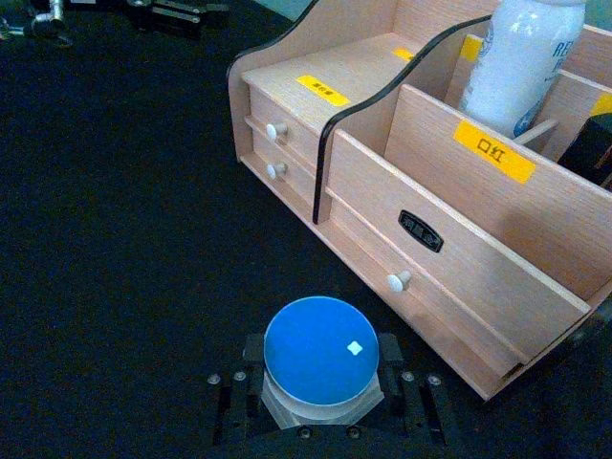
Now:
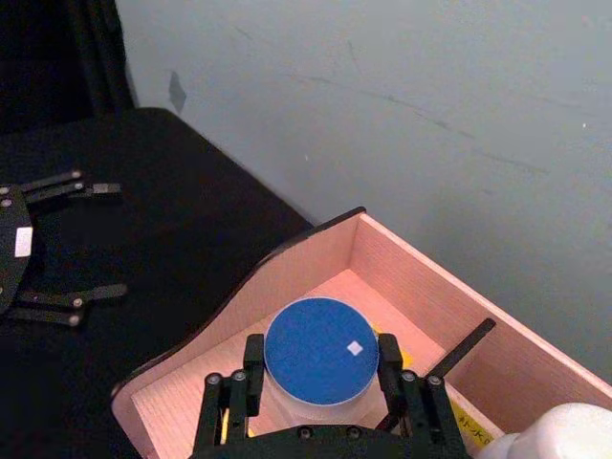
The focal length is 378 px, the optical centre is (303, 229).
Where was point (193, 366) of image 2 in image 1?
[281, 63]
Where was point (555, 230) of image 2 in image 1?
out of view
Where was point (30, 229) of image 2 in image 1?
out of view
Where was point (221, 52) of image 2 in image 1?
out of view
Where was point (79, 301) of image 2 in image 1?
[197, 10]
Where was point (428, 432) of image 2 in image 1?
on the gripper
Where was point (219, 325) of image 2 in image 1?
[300, 34]
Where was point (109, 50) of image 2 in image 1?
out of view
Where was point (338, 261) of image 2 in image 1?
[385, 17]
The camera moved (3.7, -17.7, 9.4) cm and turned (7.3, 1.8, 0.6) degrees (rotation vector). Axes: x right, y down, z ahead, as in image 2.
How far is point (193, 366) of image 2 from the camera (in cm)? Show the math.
Match in image 1: (281, 63)
Lens distortion: small
Corrected for the turn = (281, 63) rotated by (-7.3, -1.8, -0.6) degrees = (269, 118)
Parallax in y = 118 - 366 = -248 px
Pixels from centre = 118 - 229 = -111 px
Depth = (focal length * move down - pixels from centre * move ahead) / parallax = (378 * (-17.7) - (-111) * 9.4) / (-248) = (-6690.6 - (-1043.4)) / (-248) = -5647.2 / (-248) = 22.8 cm
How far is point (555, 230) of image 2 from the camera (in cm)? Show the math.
Match in image 1: out of view, so can't triangulate
Depth: about 25.6 cm
